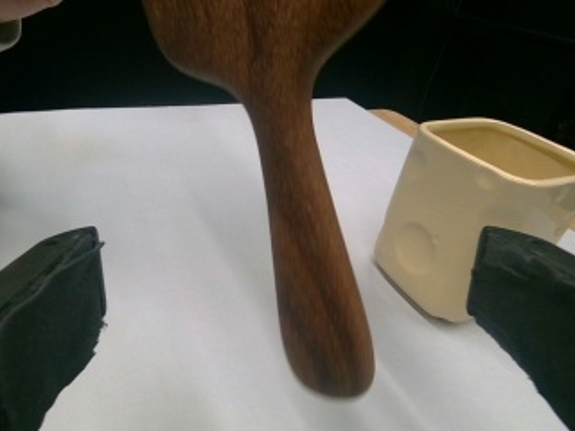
point (565, 246) depth = 37.1 cm
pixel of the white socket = No white socket in this image
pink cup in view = False
point (263, 284) depth value = 26.5 cm
the cream cup near (484, 211) depth = 21.3 cm
